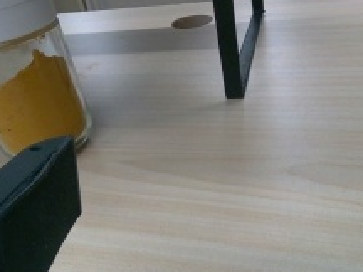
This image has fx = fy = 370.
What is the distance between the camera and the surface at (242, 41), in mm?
Close to 420 mm.

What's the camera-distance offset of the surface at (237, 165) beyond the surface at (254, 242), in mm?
Just about 53 mm.

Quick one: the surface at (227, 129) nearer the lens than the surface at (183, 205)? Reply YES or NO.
NO

